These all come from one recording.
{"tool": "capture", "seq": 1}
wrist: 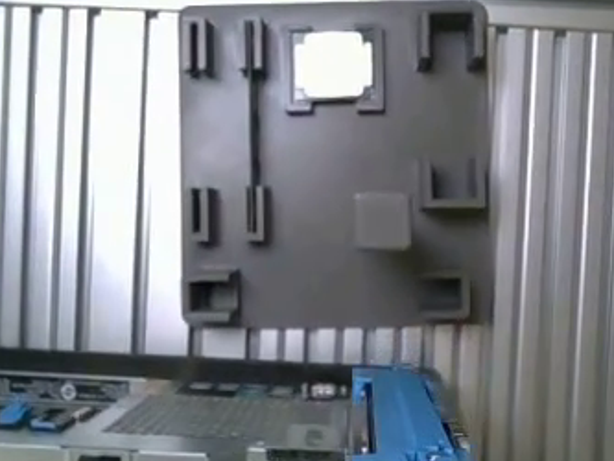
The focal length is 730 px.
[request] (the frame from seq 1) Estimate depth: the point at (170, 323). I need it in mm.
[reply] 499 millimeters.
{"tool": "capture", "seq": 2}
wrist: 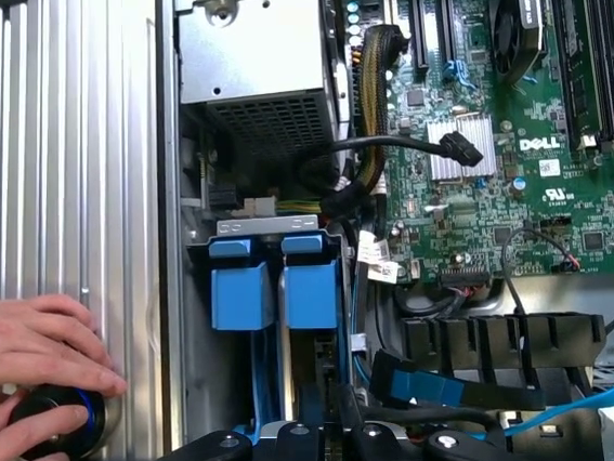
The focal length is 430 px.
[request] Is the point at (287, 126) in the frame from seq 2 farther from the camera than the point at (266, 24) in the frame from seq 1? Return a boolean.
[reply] False
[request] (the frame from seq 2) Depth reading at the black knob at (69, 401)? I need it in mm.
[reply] 312 millimeters.
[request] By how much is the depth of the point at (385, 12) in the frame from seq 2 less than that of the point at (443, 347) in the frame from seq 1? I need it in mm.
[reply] 166 millimeters.
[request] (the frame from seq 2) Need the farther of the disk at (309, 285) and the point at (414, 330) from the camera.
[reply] The point at (414, 330).
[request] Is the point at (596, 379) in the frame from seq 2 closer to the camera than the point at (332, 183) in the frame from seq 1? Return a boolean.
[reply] True
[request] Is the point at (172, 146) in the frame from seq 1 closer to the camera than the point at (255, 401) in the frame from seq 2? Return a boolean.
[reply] False
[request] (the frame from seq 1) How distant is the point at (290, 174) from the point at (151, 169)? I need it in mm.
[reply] 95 millimeters.
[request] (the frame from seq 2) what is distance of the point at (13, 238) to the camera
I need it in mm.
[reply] 381 millimeters.
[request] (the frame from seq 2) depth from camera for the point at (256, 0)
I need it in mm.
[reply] 187 millimeters.
